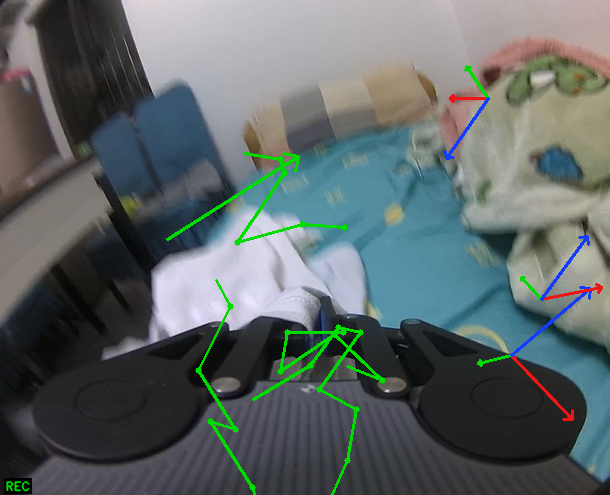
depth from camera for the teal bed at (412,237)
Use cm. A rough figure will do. 42
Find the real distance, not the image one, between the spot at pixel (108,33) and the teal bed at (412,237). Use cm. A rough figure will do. 188
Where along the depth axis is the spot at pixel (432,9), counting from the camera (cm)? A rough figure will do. 87
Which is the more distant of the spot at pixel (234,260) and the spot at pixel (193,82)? spot at pixel (193,82)
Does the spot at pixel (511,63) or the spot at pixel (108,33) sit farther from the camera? spot at pixel (108,33)
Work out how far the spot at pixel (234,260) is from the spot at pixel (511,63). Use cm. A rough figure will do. 57
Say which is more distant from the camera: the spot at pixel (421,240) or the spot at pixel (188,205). spot at pixel (188,205)
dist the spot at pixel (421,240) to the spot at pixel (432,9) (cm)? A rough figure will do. 119
